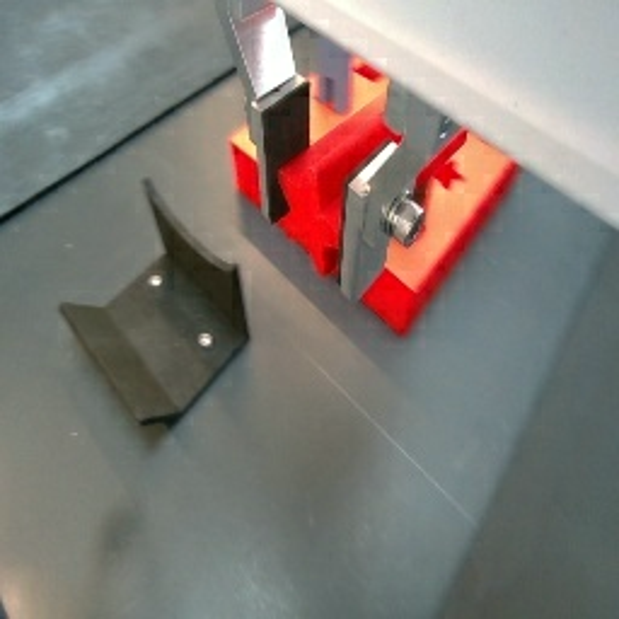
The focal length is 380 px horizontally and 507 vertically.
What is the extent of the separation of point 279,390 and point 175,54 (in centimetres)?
39.7

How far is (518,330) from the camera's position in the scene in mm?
339

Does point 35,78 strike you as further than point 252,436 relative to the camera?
Yes

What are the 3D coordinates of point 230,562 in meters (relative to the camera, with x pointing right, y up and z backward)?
(-0.049, -0.129, -0.256)

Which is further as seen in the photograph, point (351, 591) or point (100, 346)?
point (100, 346)

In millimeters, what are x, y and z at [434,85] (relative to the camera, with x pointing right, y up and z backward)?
(23, 29, -65)

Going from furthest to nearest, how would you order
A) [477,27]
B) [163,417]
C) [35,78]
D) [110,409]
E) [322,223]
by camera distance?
[35,78]
[110,409]
[163,417]
[322,223]
[477,27]

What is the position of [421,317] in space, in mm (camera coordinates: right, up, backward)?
(110, -6, -347)

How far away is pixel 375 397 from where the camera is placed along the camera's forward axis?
0.311 m

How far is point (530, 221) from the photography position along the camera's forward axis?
1.322 ft

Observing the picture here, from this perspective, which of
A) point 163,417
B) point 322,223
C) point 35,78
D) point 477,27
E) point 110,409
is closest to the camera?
point 477,27

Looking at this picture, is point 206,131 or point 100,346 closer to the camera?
point 100,346

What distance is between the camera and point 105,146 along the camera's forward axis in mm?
461

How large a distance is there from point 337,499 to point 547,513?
0.134 meters

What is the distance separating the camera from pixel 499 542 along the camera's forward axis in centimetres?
24.0

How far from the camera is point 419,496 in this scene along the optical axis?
27.3 cm

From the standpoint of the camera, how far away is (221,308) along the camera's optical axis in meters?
0.336

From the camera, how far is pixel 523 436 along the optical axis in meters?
0.287

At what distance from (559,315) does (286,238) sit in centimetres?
26.6

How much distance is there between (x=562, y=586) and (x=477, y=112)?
22.9 centimetres

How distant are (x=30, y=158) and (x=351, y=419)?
41.5 centimetres

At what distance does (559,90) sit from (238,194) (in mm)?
399

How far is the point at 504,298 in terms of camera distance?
1.168ft
